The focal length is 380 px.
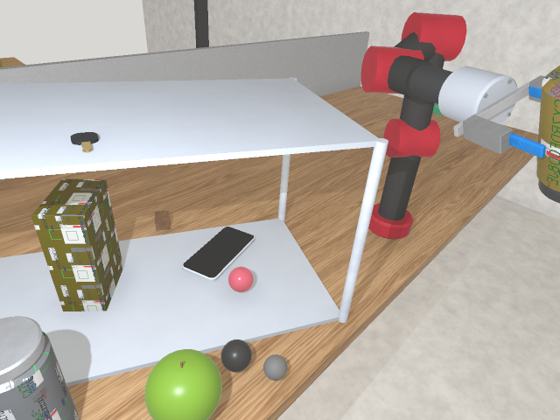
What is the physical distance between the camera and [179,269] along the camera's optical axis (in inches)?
25.36

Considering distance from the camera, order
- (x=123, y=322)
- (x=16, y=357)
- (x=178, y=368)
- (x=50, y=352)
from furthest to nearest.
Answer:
(x=123, y=322) > (x=178, y=368) > (x=50, y=352) > (x=16, y=357)

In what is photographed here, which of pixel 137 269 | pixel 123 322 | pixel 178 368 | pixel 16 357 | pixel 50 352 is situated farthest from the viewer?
pixel 137 269

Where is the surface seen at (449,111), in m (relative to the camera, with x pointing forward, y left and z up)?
(0.480, -0.212, 0.123)

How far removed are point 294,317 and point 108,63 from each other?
2.518 feet

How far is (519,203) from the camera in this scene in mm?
2310

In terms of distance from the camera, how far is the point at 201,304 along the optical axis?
1.908 feet

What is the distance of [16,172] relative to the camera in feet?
1.043

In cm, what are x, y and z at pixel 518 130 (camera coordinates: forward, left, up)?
(140.5, -87.5, 29.1)

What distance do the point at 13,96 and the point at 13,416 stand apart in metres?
0.361

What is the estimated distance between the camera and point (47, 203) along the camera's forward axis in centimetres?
48.7

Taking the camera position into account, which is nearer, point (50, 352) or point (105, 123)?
point (50, 352)

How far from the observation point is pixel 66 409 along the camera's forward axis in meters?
0.391

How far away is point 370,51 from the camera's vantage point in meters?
0.597

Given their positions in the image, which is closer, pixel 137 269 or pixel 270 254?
pixel 137 269

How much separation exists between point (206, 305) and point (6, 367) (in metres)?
0.287

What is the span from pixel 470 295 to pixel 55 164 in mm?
1669

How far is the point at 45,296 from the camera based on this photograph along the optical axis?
574 mm

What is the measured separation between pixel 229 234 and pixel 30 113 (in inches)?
14.98

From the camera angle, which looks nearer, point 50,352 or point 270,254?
point 50,352

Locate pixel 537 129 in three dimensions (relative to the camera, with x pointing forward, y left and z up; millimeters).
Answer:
(2116, -1424, 442)

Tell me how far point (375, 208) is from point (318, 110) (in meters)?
0.353

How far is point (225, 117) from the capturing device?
458 millimetres
